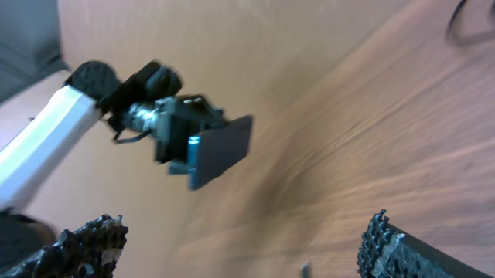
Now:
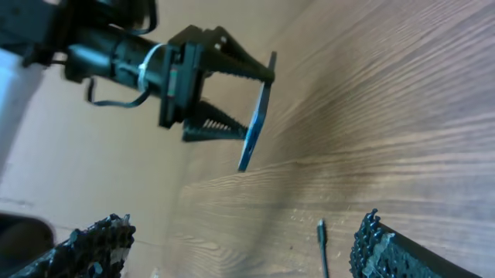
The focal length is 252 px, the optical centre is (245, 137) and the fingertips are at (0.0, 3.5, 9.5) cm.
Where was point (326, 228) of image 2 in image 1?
[310, 272]
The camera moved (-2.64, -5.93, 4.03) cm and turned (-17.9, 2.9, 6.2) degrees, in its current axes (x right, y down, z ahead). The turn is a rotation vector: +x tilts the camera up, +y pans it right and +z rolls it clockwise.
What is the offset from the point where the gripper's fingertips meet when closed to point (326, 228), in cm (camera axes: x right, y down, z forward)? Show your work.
In image 1: (310, 272)
Lens distortion: small
With the camera's turn undone = (310, 272) rotated by (17.9, -2.9, -6.2) degrees = (299, 176)
Shift in y = 176 - 228 = -52 px
Pixels from centre = 176 - 137 = 39 px
Depth = (focal length × move down - pixels from centre × move ahead) / shift = (252 × (-5.93) - 39 × 4.03) / (-52) = (-1494.36 - 157.17) / (-52) = -1651.53 / (-52) = 31.8 cm
Right of the camera ≈ 10.4 cm
Down from the camera ≈ 11.5 cm
Offset = (right, down, depth) - fingertips = (10.4, 11.5, 31.8) - (0.0, 3.5, 9.5) = (10.4, 8.0, 22.3) cm
Is that point where the fingertips would close? no
